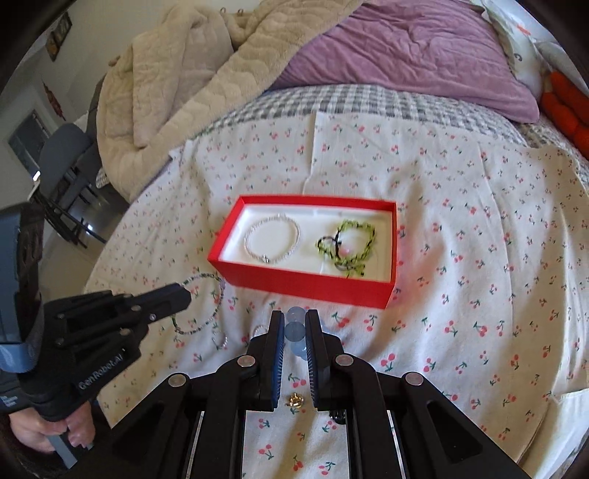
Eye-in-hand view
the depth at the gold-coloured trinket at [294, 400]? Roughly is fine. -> 18 cm
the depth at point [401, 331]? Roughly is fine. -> 18 cm
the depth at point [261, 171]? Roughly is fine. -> 34 cm
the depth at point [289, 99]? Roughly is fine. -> 41 cm
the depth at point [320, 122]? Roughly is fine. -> 33 cm
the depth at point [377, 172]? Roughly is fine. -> 29 cm
